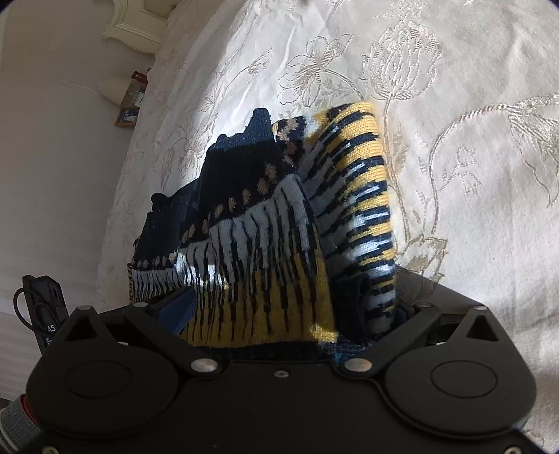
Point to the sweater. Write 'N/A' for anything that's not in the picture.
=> (266, 244)
